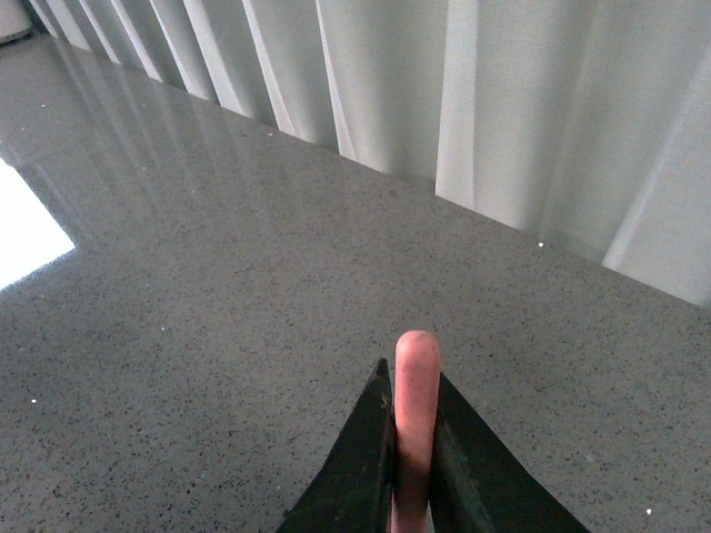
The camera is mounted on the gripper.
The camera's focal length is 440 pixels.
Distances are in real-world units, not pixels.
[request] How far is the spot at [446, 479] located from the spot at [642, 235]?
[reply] Around 38.1 cm.
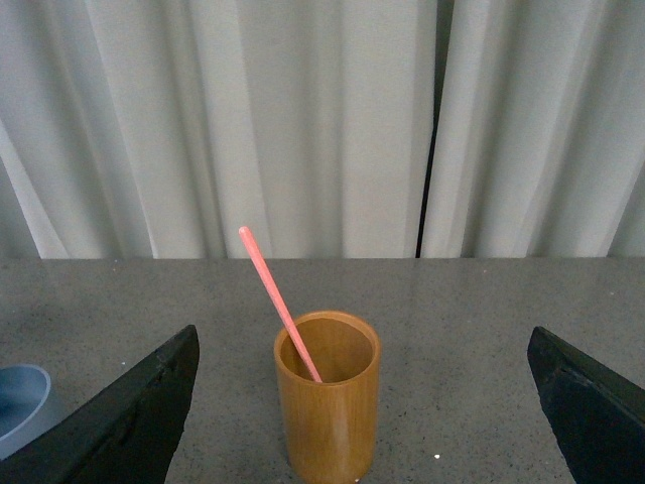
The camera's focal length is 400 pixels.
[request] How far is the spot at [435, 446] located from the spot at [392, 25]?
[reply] Around 46.7 cm.
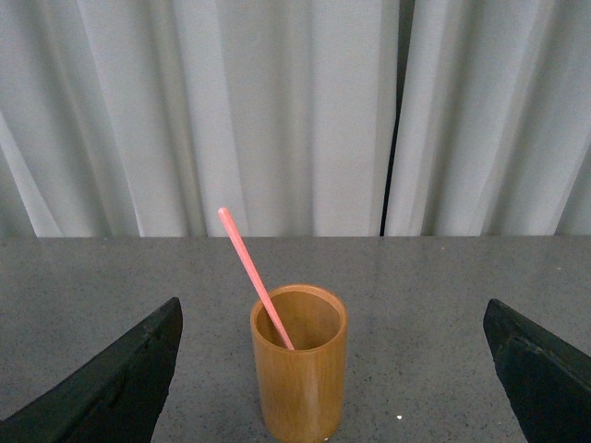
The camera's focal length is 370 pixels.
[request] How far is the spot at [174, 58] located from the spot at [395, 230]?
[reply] Around 46.3 cm.
